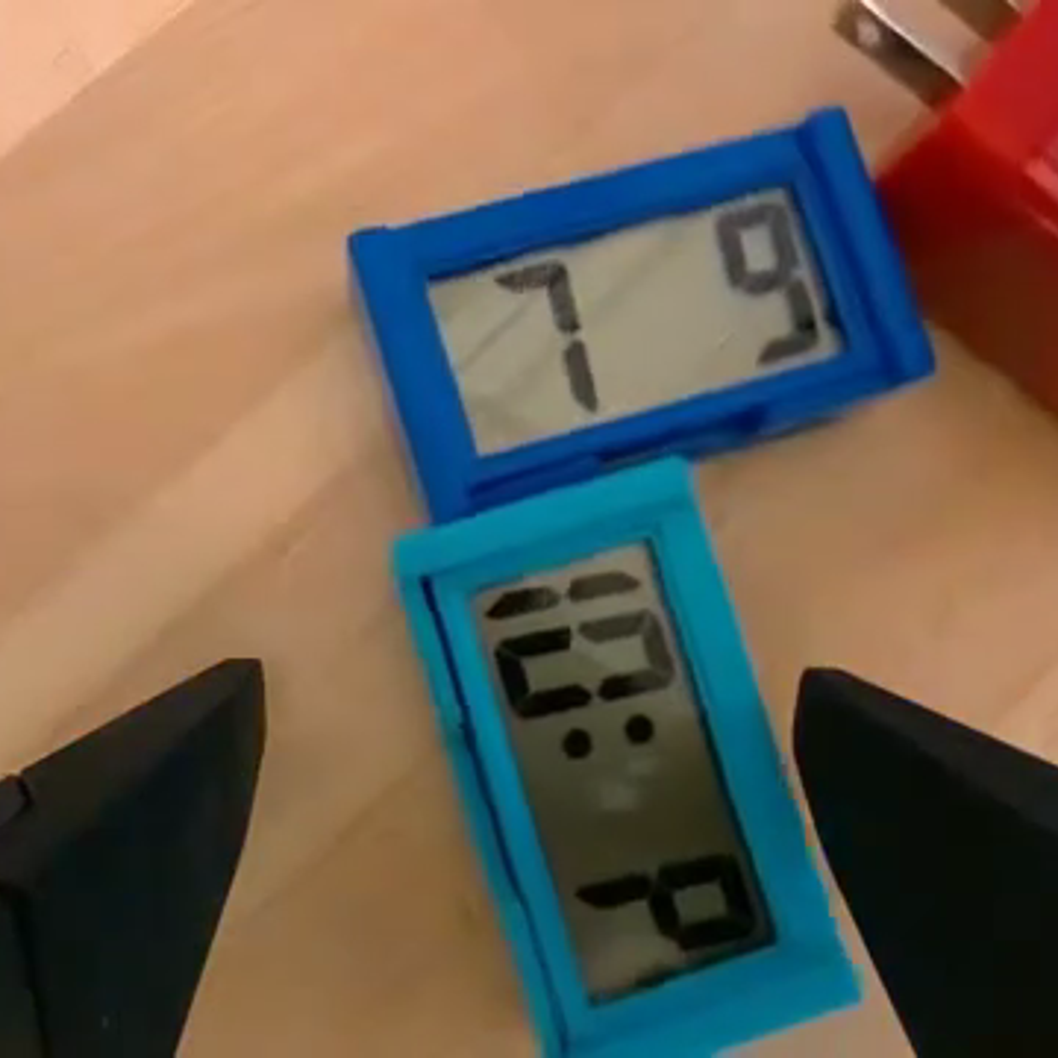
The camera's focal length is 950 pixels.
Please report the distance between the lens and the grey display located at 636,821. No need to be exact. 4 inches
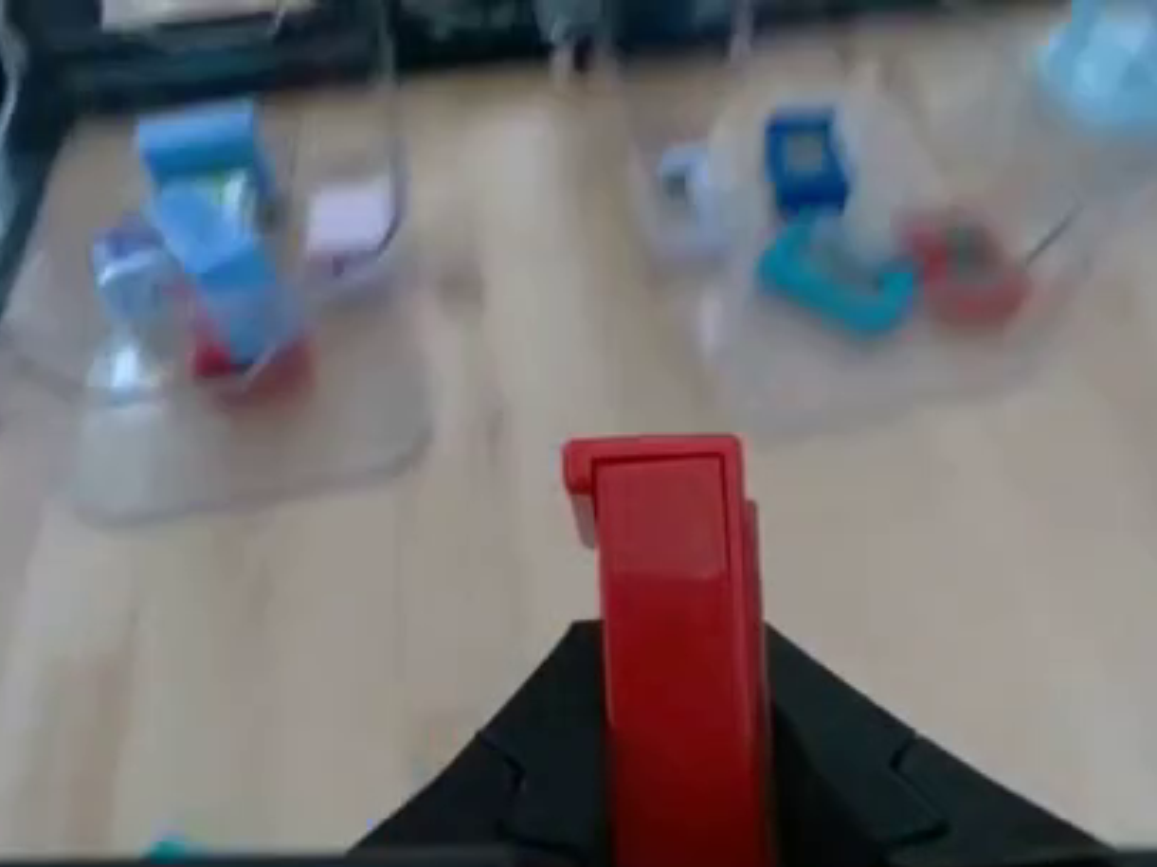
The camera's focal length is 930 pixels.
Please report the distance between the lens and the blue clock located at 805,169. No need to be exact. 18 inches
